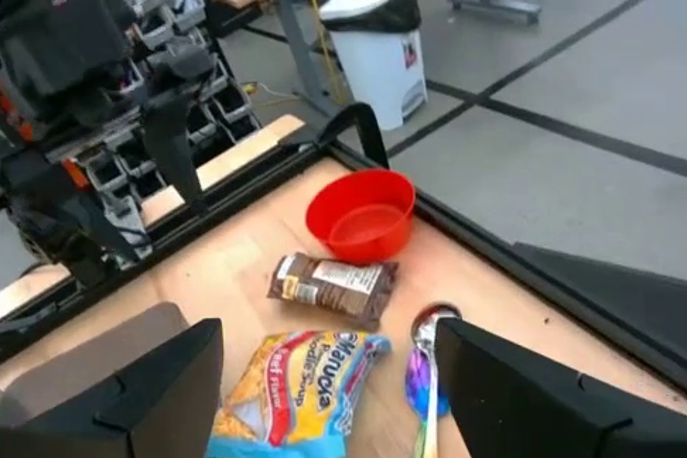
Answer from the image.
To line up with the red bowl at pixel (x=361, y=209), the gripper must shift right.
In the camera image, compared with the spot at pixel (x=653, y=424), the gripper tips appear higher.
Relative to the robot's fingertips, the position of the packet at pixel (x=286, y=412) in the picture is lower.
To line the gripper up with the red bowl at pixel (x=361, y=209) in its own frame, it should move 8 centimetres to the right and 8 centimetres down.
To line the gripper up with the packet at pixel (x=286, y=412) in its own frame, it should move 1 centimetre to the left and 17 centimetres down.
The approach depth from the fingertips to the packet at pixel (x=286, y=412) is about 18 centimetres.
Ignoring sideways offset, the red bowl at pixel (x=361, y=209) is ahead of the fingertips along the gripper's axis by 43 centimetres.
